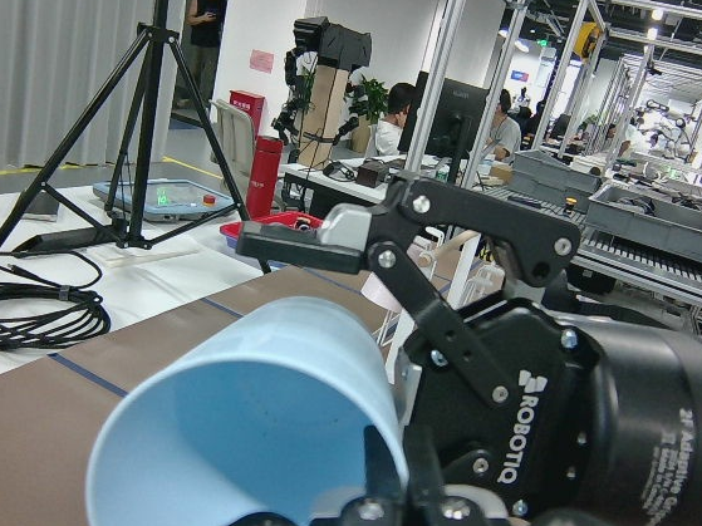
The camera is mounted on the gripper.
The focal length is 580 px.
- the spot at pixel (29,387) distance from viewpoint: 22.5 inches
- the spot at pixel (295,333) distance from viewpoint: 6.3 inches
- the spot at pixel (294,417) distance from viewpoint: 8.4 inches
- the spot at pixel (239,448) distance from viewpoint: 7.7 inches
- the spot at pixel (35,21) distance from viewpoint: 138.8 inches
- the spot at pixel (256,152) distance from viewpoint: 54.8 inches
